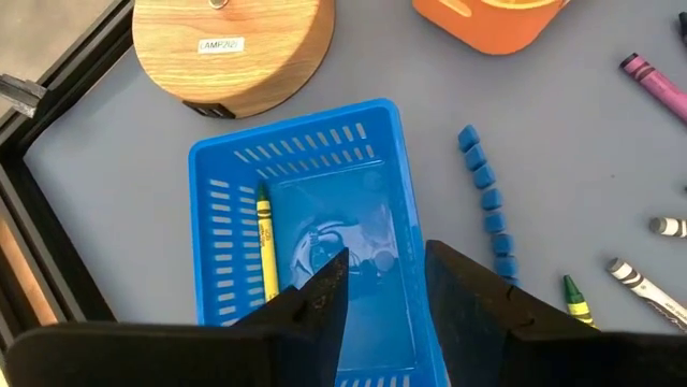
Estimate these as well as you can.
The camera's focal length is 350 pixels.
### How far back from the lens is the blue tray @ (306, 177)?
approx. 0.227 m

### is the spot at pixel (63, 144) nearer to camera compared to the spot at pixel (640, 317)
(Y/N)
N

### Please tell me the depth of the spot at pixel (295, 234) as seen from the camera.
approx. 0.223 m

### How far does the spot at pixel (301, 61) lie from the point of view of this shot?
approx. 0.219 m

### Which is nearest the camera out of the spot at pixel (62, 261) and the spot at pixel (618, 247)?
the spot at pixel (618, 247)

